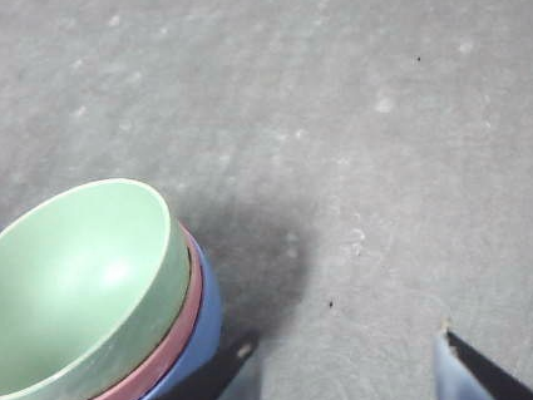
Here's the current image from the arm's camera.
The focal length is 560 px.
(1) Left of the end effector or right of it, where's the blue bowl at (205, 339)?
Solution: left
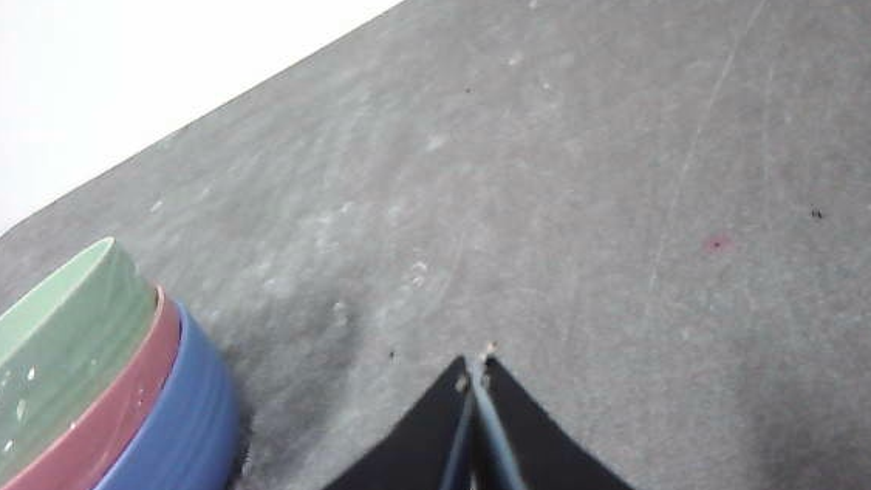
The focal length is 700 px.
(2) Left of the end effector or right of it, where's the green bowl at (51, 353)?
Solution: left
